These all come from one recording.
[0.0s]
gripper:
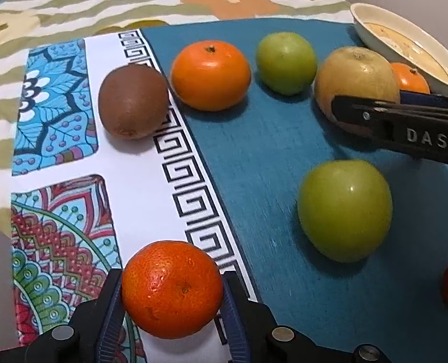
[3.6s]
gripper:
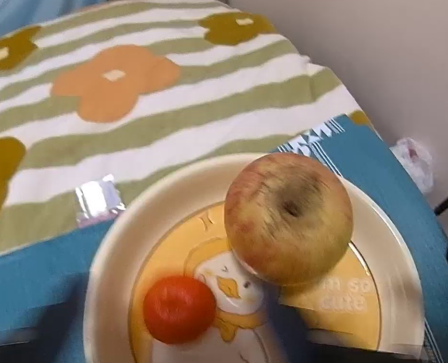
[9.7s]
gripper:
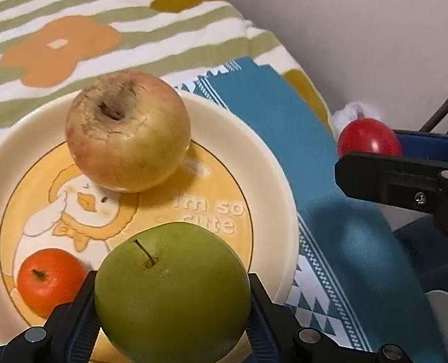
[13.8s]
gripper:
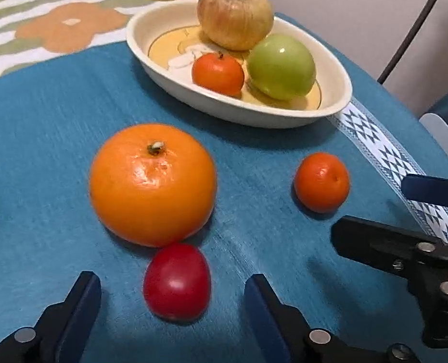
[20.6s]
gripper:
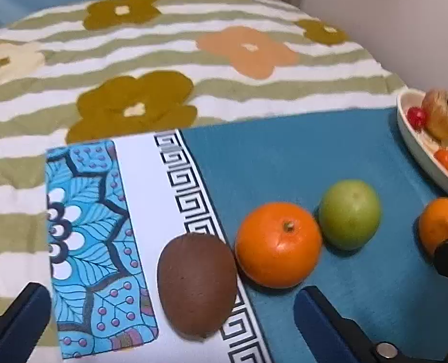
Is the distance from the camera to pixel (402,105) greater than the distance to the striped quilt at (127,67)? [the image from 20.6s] No.
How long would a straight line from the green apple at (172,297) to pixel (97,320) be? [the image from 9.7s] 3.4 centimeters.
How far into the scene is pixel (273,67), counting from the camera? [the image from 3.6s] 62.7 centimeters.
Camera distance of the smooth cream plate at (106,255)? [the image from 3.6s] 14.5 centimeters.
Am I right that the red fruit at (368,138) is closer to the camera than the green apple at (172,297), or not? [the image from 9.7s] No.
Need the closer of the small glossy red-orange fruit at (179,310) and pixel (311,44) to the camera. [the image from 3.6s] The small glossy red-orange fruit at (179,310).
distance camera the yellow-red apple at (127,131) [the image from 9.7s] 13.6 centimeters.
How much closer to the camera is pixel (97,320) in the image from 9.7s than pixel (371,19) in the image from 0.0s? 28.7 centimeters.
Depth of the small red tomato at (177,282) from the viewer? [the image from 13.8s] 11.1 centimeters.
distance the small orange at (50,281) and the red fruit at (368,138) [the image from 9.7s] 15.1 centimeters.
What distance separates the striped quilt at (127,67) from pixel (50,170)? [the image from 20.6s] 49.9 centimeters.
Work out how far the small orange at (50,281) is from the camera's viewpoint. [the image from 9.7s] 11.5 centimeters.
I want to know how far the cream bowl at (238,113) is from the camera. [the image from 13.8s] 18.0 centimeters.
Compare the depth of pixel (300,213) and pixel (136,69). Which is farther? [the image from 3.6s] Pixel (136,69).
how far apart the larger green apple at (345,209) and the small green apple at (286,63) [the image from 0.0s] 13.0 centimeters.
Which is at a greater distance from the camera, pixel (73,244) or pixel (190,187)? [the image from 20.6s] Pixel (190,187).
